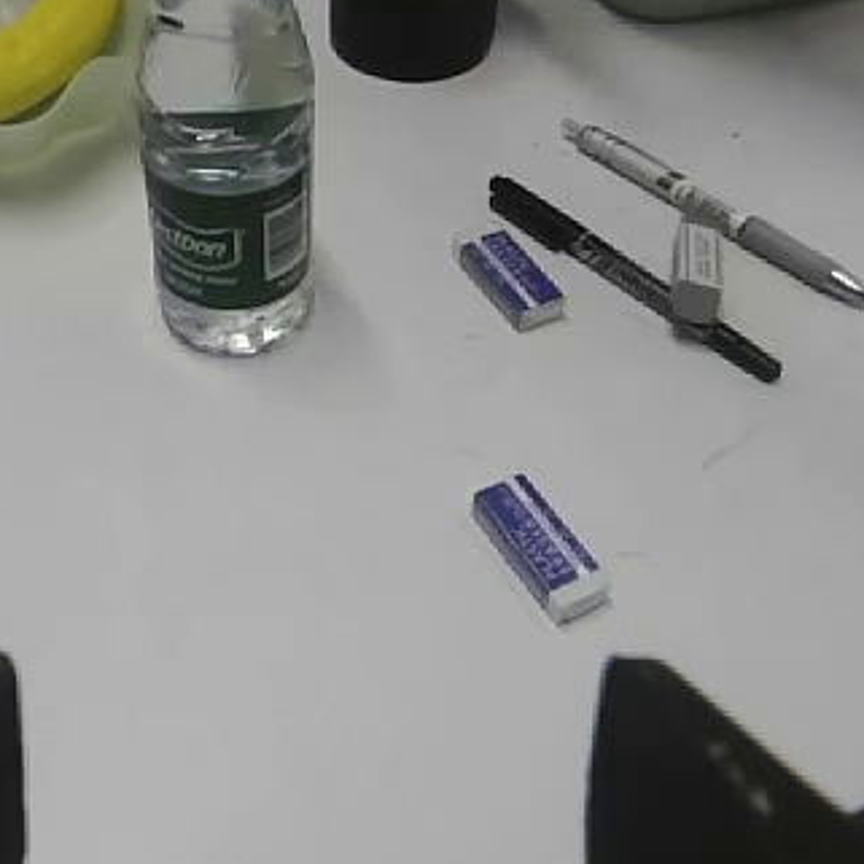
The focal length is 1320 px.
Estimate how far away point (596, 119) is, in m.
0.581
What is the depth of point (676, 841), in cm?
9.6
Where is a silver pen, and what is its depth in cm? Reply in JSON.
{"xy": [765, 240], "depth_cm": 51.7}
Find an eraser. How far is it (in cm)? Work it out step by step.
Pixel: (536, 545)
Edge pixels: (493, 488), (590, 609)
Span in the image = sqrt((590 - 493)^2 + (609 - 488)^2) = 155 px
Real span ≈ 4.9 cm
Distance = focal length * real span / span in the image = 1320 * 4.9 / 155 = 41.7 cm
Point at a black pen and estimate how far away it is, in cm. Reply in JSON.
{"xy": [531, 213], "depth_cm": 52.9}
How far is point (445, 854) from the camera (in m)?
0.361
